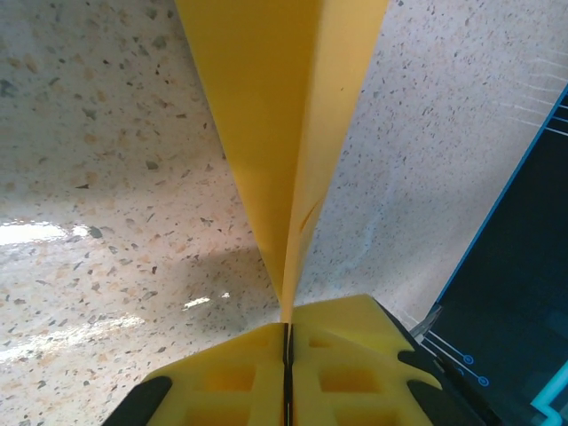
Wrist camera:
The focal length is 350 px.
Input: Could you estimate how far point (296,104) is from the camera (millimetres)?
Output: 127
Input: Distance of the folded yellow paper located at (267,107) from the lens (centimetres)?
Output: 12.2
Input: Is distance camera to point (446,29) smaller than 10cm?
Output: nope
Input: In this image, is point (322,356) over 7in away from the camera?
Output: nope
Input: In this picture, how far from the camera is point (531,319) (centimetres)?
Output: 56.9
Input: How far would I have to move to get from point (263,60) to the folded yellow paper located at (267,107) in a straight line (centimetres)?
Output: 1.6
